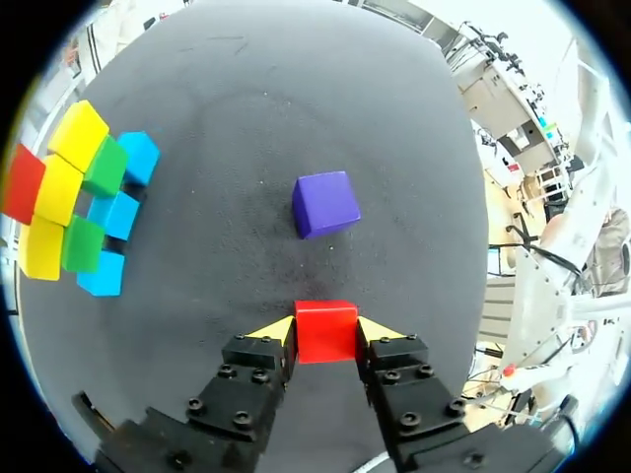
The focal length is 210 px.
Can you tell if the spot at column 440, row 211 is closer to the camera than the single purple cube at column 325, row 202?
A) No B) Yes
A) No
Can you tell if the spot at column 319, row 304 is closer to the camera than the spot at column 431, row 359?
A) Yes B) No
A) Yes
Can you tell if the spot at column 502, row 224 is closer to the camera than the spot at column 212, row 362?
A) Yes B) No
B) No
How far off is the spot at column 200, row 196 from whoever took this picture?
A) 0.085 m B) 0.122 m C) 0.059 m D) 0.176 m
B) 0.122 m
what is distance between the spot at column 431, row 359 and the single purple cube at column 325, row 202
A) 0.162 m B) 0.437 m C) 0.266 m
A) 0.162 m
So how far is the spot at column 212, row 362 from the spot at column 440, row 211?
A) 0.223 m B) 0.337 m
A) 0.223 m
